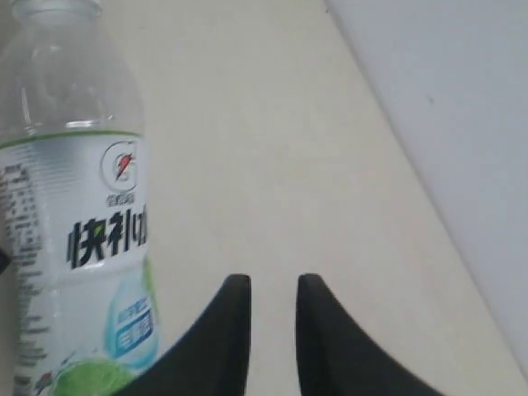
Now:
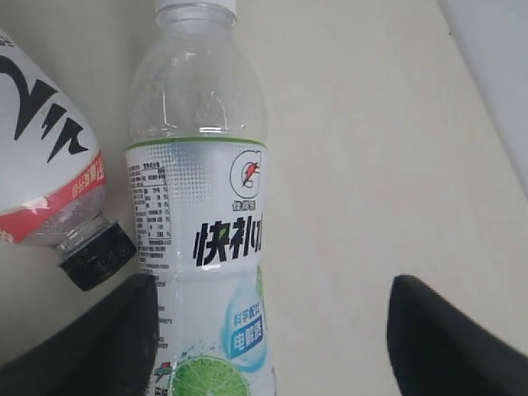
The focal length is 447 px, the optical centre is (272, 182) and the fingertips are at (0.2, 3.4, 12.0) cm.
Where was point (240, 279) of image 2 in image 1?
[122, 276]
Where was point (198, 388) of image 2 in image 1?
[82, 393]
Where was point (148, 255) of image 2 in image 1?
[21, 264]
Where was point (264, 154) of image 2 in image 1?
[140, 144]
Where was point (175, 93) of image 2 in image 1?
[37, 88]
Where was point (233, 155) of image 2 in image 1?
[103, 148]
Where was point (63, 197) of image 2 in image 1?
out of view
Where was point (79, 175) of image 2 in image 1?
out of view
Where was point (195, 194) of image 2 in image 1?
[64, 193]
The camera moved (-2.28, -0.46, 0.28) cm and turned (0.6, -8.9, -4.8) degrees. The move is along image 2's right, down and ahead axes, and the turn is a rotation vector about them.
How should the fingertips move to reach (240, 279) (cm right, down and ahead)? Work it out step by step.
Match in image 1: (122, 276)
Lens distortion: small
Corrected for the turn = (122, 276) rotated by (-0.6, 8.9, 4.8) degrees = (189, 268)
Disparity in x = 189 - 240 = -51 px
Pixels from centre = 189 - 272 = -83 px
Depth = (focal length * move right - pixels from centre * move ahead) / disparity = (447 * (-2.28) - (-83) * 0.28) / (-51) = (-1019.16 - (-23.24)) / (-51) = -995.92 / (-51) = 19.5 cm
Right of the camera = (x - centre x) * depth / focal length = (240 - 272) * 19.5 / 447 = -1.4 cm
Down from the camera = (y - centre y) * depth / focal length = (279 - 182) * 19.5 / 447 = 4.2 cm
From the fingertips = (right, down, depth) - fingertips = (-1.4, 4.2, 19.5) - (0.2, 3.4, 12.0) = (-1.6, 0.8, 7.5) cm
Between the fingers? no
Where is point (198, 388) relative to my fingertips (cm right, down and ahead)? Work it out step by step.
Match in image 1: (82, 393)
Lens distortion: small
Corrected for the turn = (82, 393) rotated by (-0.6, 8.9, 4.8) degrees = (143, 374)
Disparity in x = 143 - 198 = -55 px
Pixels from centre = 143 - 272 = -129 px
Depth = (focal length * move right - pixels from centre * move ahead) / disparity = (447 * (-2.28) - (-129) * 0.28) / (-55) = (-1019.16 - (-36.12)) / (-55) = -983.04 / (-55) = 17.9 cm
Right of the camera ≈ -2.9 cm
Down from the camera ≈ 8.1 cm
From the fingertips = (right, down, depth) - fingertips = (-2.9, 8.1, 17.9) - (0.2, 3.4, 12.0) = (-3.1, 4.7, 5.9) cm
Between the fingers? no
